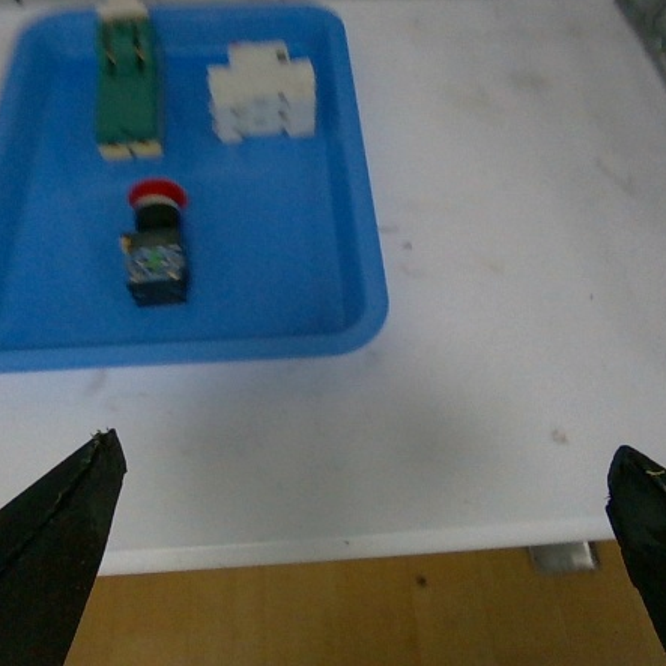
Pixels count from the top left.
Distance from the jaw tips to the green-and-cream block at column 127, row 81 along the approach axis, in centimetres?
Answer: 37.3 centimetres
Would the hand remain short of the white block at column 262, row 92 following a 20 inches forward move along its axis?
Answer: no
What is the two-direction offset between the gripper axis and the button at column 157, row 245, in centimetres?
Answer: 9.2 centimetres to the left; 7.0 centimetres down
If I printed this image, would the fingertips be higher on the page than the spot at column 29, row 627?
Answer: yes
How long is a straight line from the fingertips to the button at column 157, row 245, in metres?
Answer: 0.270 metres
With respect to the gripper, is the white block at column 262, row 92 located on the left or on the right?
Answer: left
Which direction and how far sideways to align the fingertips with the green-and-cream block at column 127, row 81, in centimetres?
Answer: 13.1 centimetres to the left
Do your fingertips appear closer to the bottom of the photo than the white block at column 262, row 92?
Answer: yes
